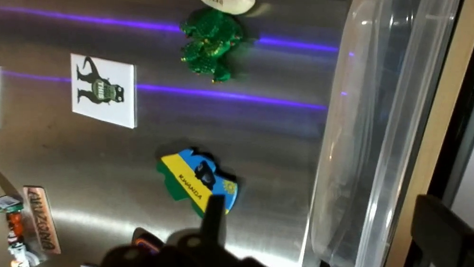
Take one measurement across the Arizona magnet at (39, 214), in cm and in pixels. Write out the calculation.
True span ≈ 8.8 cm
Endpoints: (32, 185), (50, 254)
Span in the image = √((50 - 32)² + (254 - 185)²) = 71 px
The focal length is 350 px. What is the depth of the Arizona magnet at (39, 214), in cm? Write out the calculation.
Distance = focal length × true span / span in the image = 350 × 8.8 / 71 = 43.4 cm
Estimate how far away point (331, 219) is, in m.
0.244
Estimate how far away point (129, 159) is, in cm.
30.9
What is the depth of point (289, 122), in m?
0.234
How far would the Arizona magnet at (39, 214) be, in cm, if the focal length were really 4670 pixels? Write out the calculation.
Distance = focal length × true span / span in the image = 4670 × 8.8 / 71 = 578.8 cm
